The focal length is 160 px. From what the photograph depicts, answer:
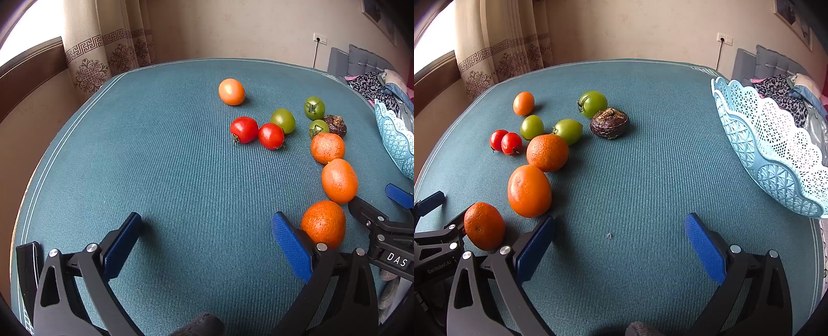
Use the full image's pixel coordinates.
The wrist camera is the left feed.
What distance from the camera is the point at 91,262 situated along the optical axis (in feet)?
0.165

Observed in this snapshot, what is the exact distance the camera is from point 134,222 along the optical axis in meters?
0.098

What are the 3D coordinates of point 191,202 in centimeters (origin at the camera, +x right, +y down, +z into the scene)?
(-1.1, 2.5, 12.3)

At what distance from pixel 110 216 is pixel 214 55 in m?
1.430

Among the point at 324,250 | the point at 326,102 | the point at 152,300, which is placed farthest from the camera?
the point at 326,102

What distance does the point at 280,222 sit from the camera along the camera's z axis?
92mm

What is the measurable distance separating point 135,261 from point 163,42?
1466 mm

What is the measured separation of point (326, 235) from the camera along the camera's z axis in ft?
0.236

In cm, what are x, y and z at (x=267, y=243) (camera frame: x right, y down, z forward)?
(4.4, 5.3, 9.9)

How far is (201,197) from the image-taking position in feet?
0.411

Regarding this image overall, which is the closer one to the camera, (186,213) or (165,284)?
(165,284)

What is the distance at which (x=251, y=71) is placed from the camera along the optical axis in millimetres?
312

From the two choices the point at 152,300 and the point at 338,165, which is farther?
the point at 338,165

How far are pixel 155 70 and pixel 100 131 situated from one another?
0.861ft

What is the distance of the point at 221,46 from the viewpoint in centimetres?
104.2

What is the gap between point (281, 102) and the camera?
21.6 cm

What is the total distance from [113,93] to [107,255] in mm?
335
